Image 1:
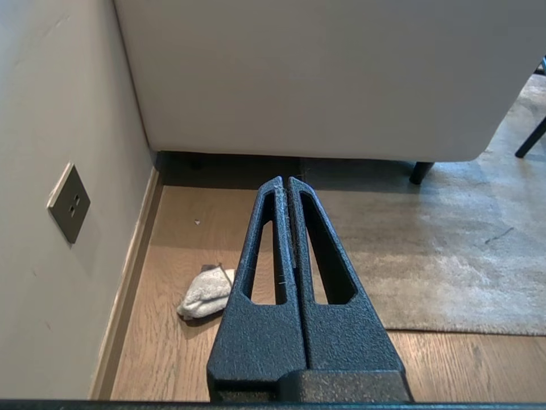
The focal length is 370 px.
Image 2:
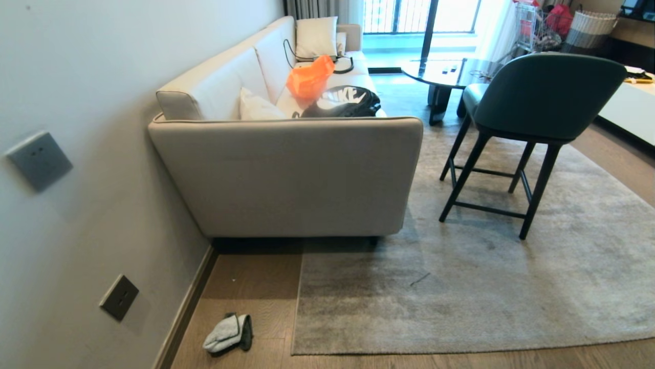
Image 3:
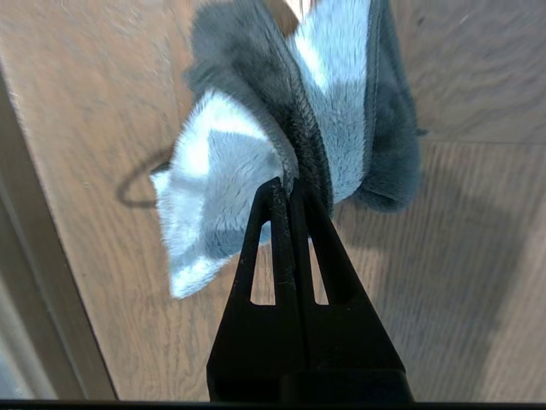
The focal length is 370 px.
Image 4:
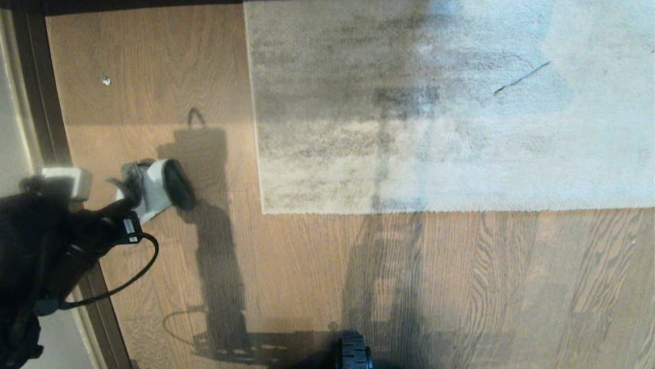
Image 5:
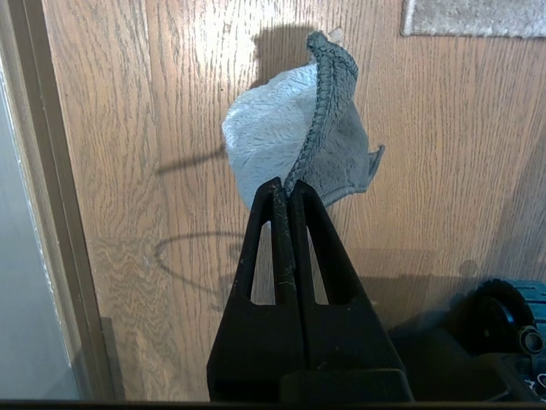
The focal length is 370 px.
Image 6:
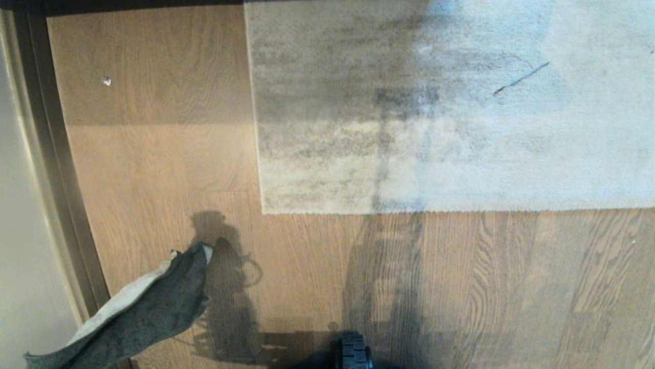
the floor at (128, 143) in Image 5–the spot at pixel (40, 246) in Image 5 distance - 0.166 m
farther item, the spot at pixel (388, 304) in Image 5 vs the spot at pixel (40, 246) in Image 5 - The spot at pixel (388, 304) in Image 5
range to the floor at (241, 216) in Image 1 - 0.995 m
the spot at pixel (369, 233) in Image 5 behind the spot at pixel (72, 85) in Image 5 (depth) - 0.089 m
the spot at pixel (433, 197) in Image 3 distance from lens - 0.221 m
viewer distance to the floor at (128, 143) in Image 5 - 0.463 m
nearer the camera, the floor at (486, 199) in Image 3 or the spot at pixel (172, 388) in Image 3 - The floor at (486, 199) in Image 3
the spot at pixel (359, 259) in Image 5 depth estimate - 0.539 m
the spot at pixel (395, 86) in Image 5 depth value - 0.447 m
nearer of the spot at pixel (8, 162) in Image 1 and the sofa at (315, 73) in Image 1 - The spot at pixel (8, 162) in Image 1
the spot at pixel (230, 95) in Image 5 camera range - 0.446 m
